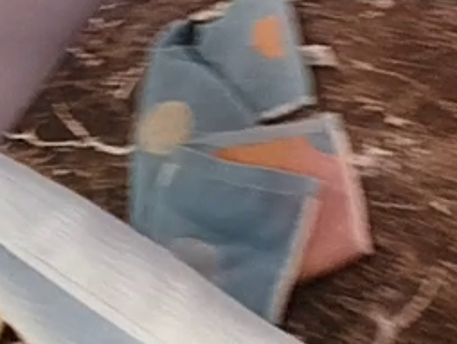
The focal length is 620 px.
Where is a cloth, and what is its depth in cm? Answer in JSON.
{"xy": [259, 204], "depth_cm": 39.8}
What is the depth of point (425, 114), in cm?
38.7
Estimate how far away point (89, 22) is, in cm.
74.5
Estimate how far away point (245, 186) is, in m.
0.409
